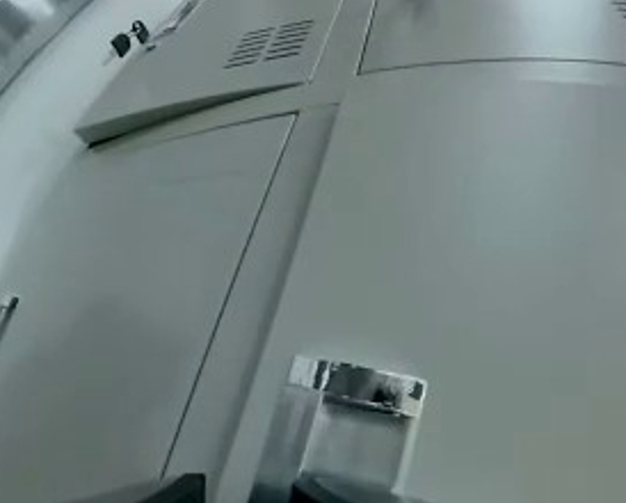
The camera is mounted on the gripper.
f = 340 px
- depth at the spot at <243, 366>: 12.8 cm
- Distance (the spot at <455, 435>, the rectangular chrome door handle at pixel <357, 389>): 3.5 cm
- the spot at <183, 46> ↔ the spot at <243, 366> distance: 36.0 cm
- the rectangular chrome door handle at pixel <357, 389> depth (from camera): 11.2 cm
